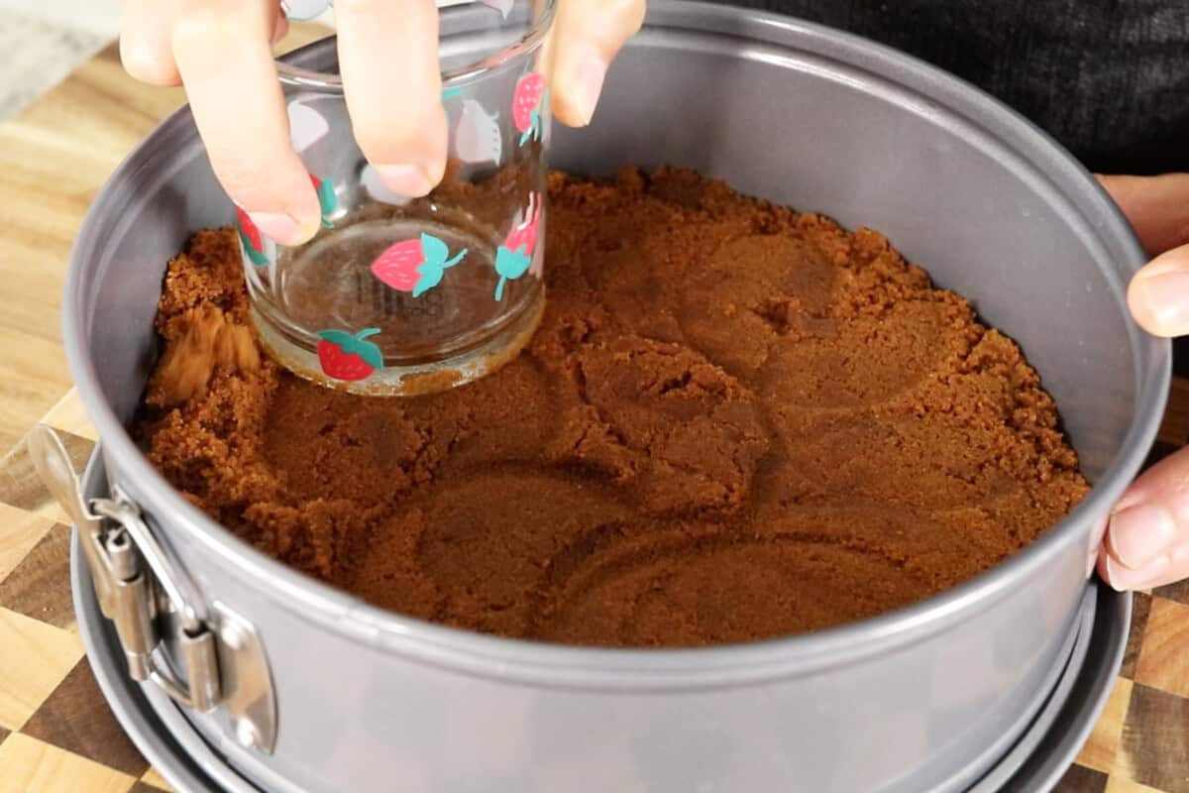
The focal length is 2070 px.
1. What's your best estimate of how long the brown cookie crumb at [637, 433] is? (in inches) Roughly is fine.
8
